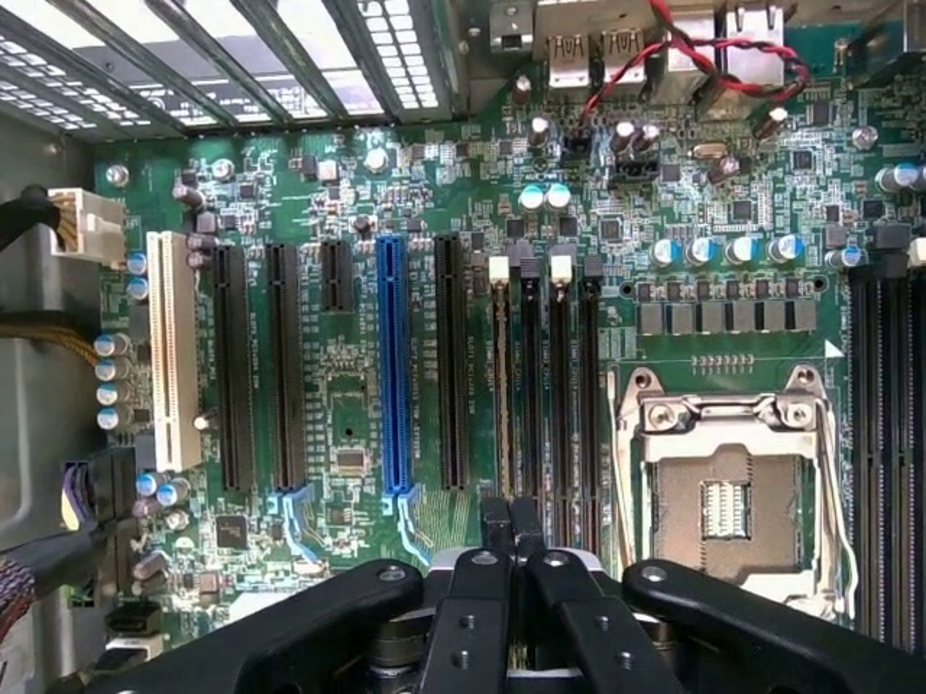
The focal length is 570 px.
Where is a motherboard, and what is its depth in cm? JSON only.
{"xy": [374, 328], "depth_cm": 21.0}
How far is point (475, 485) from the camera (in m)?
0.209
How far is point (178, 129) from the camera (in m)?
0.207
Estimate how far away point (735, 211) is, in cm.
19.9
